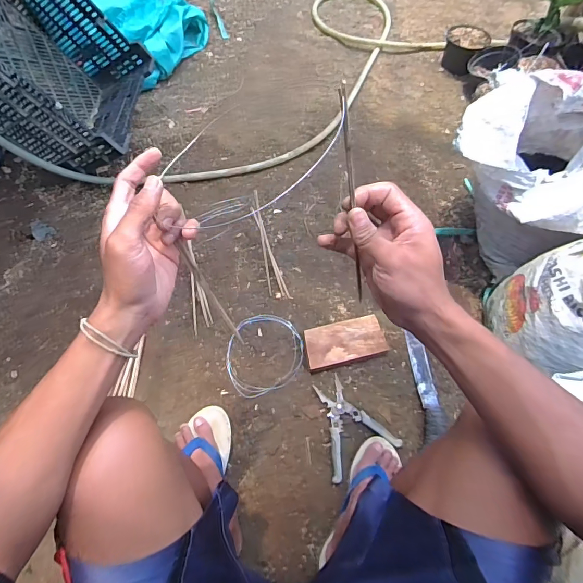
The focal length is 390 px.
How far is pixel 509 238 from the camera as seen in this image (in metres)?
0.949

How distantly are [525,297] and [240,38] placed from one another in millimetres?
1274

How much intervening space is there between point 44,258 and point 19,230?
11.0 cm

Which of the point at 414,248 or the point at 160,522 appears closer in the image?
the point at 414,248

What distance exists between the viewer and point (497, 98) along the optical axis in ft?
2.446

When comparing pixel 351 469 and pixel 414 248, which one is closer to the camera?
pixel 414 248

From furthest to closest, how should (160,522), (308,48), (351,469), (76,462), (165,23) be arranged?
1. (308,48)
2. (165,23)
3. (351,469)
4. (160,522)
5. (76,462)

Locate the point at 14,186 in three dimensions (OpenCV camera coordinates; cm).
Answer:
(-74.3, -28.1, 97.9)

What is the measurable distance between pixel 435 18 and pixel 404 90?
467 millimetres

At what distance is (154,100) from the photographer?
47.26 inches

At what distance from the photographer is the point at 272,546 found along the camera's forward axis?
75.9 cm

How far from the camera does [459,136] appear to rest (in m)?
0.744

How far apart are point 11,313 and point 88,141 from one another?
1.453ft

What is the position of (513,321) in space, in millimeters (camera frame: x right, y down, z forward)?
(438, 54, 822)

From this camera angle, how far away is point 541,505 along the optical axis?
0.386 meters

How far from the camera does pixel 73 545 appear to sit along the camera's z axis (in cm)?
34.8

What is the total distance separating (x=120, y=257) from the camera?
304 mm

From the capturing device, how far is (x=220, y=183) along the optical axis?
3.575ft

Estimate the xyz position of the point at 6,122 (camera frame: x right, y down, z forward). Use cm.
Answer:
(-68.3, -40.4, 86.0)

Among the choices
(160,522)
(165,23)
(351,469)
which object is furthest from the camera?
(165,23)

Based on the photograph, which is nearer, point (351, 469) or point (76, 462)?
point (76, 462)

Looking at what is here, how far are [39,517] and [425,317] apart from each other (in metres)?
0.354

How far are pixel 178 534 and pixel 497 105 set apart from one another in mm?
851
